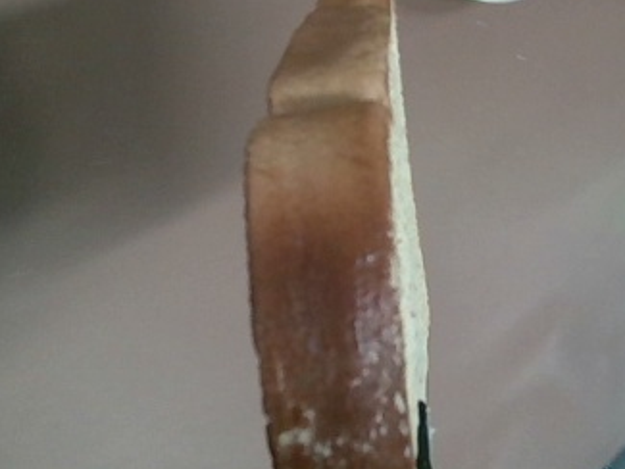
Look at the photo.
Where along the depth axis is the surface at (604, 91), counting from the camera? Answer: Depth: 0.571 metres.
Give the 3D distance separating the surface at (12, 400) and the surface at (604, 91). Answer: It's about 0.462 metres.
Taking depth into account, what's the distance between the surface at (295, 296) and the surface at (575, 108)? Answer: It's about 0.520 metres.
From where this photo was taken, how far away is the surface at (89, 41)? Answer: Roughly 0.331 metres.
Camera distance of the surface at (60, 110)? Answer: About 0.338 metres.
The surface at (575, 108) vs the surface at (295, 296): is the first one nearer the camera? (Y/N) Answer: N.
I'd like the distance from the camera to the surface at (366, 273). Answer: It's about 0.093 metres away.
